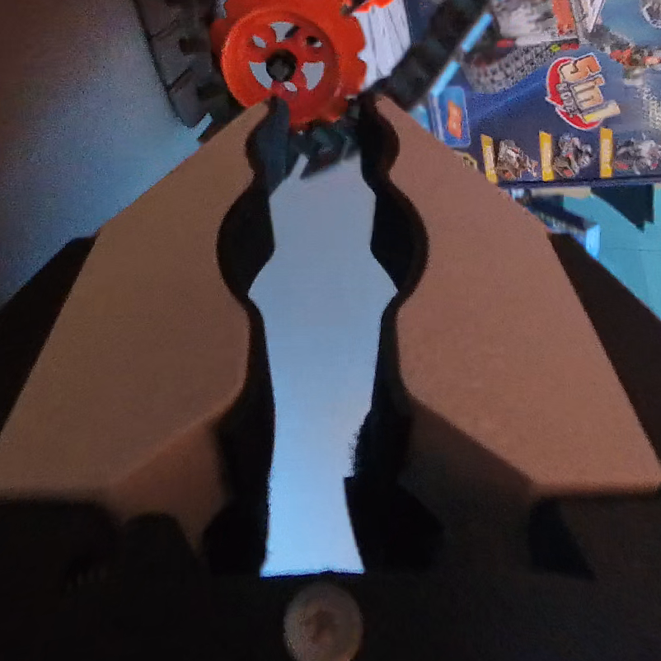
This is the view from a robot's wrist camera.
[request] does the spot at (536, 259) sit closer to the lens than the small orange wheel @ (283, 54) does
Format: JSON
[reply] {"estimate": true}
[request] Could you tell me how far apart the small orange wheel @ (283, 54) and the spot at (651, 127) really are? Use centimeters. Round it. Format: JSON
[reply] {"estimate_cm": 39}
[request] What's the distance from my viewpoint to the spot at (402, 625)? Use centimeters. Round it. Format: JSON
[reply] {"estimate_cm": 6}
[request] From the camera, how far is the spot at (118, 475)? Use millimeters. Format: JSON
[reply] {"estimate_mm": 70}
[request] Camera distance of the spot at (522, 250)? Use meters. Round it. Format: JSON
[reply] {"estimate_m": 0.09}
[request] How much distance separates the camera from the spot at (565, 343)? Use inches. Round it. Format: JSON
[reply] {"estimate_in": 3}
